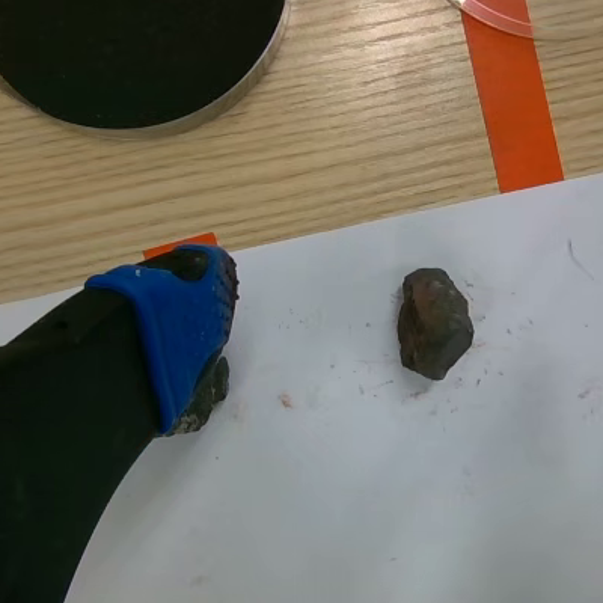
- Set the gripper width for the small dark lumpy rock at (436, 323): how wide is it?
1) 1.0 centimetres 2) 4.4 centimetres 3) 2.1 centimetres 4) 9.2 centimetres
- 3
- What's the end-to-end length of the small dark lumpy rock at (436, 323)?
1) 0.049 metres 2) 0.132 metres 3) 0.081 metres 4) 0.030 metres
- 4
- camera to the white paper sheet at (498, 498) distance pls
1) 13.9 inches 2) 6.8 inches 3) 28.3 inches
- 2
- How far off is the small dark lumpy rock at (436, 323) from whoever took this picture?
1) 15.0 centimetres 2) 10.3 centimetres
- 1
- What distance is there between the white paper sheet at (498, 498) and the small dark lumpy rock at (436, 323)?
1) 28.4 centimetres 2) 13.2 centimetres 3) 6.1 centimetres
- 3
